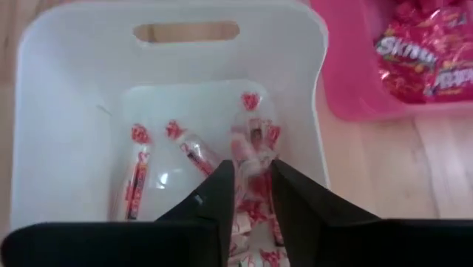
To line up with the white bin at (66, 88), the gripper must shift left.
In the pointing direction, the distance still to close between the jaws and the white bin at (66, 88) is 2.6 cm.
